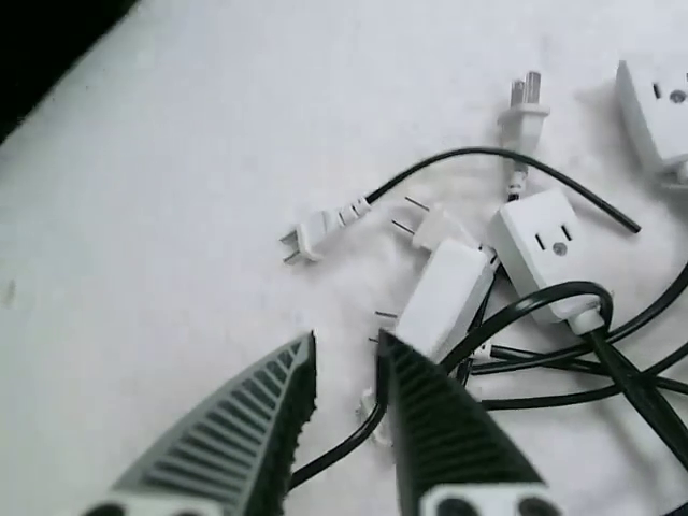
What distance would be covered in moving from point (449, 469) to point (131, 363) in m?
0.238

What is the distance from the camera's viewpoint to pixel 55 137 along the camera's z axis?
13.70 inches

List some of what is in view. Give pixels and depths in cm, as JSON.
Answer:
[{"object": "white block", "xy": [446, 296], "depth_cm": 20.3}, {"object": "loose plug", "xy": [318, 229], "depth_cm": 23.7}]

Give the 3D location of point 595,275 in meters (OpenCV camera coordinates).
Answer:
(0.103, 0.007, 0.201)

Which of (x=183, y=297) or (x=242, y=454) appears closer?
(x=242, y=454)

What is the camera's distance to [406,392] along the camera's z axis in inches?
4.29

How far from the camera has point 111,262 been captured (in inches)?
11.81

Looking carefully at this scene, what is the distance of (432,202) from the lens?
23.3 centimetres

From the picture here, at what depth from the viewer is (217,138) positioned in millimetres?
292

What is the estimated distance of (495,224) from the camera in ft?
0.653

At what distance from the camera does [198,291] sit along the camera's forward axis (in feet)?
0.889

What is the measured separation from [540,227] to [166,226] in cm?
20.9

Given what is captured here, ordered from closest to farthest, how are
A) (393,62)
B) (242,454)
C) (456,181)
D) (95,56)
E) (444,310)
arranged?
(242,454) → (444,310) → (456,181) → (393,62) → (95,56)

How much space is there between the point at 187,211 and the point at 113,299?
70 mm

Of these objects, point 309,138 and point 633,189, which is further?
point 309,138

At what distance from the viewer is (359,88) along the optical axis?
10.38 inches

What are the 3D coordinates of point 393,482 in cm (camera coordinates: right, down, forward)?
(2.1, 9.7, 21.1)

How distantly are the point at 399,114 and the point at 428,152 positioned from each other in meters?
0.028
